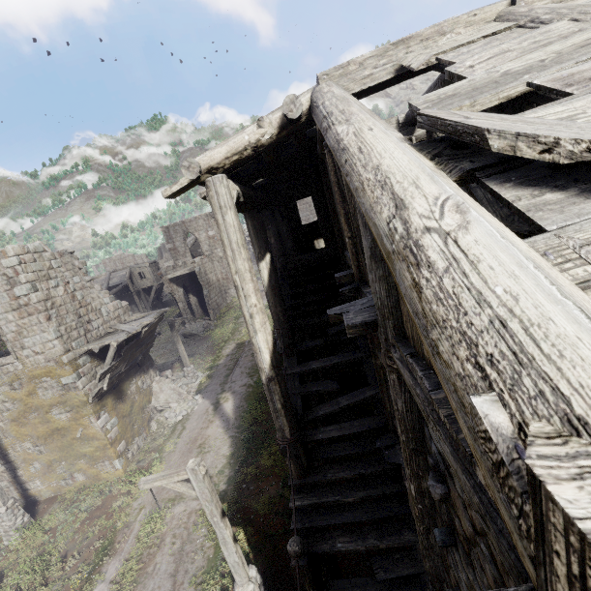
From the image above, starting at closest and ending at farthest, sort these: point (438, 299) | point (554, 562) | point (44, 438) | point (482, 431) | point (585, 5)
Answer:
point (554, 562) < point (482, 431) < point (438, 299) < point (585, 5) < point (44, 438)

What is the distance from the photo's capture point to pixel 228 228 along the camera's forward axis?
5.28m

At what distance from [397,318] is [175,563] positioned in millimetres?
11980

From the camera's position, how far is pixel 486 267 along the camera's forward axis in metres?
1.12

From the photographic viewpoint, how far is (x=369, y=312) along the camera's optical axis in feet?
11.0

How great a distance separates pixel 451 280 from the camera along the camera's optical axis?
1207 mm

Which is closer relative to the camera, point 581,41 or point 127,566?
point 581,41

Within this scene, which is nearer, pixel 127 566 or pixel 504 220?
pixel 504 220

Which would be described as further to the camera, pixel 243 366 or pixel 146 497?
pixel 243 366

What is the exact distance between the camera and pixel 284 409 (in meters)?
5.94

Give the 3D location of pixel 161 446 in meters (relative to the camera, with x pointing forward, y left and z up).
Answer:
(16.04, 7.00, -7.85)

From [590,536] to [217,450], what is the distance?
1594cm

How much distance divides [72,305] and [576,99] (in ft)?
58.1

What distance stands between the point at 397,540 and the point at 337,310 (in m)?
4.45

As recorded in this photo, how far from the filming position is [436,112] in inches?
81.9

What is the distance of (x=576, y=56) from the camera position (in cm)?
259

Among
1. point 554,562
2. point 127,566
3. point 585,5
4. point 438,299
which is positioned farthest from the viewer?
point 127,566

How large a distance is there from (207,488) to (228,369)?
14.8m

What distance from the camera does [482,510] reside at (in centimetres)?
127

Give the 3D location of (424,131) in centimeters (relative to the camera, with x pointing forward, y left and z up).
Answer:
(853, -353, 451)

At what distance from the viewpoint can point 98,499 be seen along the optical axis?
13.7 m

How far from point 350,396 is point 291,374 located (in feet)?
5.02

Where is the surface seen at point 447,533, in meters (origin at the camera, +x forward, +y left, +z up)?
(2.40, -1.18, -1.84)
